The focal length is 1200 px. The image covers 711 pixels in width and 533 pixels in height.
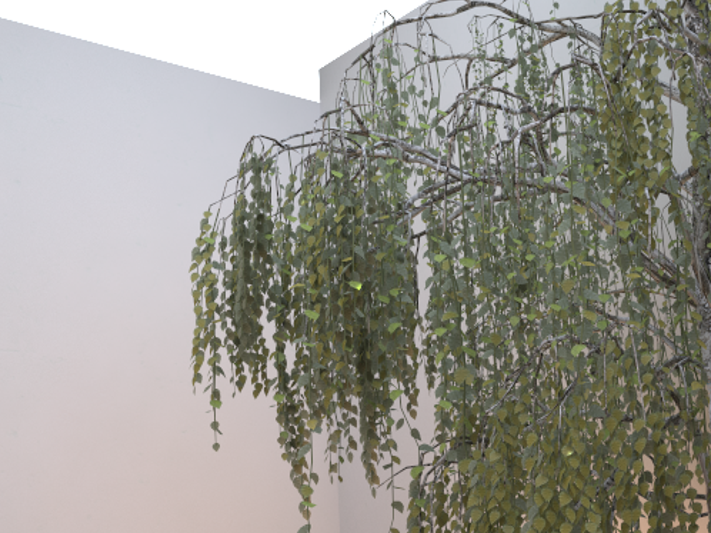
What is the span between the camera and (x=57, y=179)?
4.59 meters

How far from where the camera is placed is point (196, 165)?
16.2 ft

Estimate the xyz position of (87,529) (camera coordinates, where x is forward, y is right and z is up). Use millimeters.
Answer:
(4299, -872, -895)

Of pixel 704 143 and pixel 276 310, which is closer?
pixel 704 143

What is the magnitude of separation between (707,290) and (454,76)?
85.8 inches

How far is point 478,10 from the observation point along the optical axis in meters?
4.61

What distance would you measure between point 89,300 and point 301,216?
196cm

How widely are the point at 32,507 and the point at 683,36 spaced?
2.88m

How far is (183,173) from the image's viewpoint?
16.1 ft

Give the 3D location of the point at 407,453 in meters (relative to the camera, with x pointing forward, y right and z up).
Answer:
(4.59, 0.21, -0.71)

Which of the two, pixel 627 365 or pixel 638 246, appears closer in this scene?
pixel 627 365

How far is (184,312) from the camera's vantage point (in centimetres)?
474

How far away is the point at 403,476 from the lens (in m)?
4.60

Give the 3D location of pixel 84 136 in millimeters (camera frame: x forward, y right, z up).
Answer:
(4696, -964, 464)

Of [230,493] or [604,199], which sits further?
[230,493]

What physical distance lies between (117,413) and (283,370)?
6.34 ft

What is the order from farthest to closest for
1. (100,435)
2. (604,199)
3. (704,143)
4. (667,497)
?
(100,435) > (704,143) > (604,199) > (667,497)

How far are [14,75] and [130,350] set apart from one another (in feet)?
3.44

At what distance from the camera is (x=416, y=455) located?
179 inches

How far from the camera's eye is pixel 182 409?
15.2 feet

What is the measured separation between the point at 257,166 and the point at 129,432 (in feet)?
6.95

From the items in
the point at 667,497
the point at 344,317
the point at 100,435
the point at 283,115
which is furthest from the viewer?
the point at 283,115

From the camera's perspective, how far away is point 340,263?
239 cm
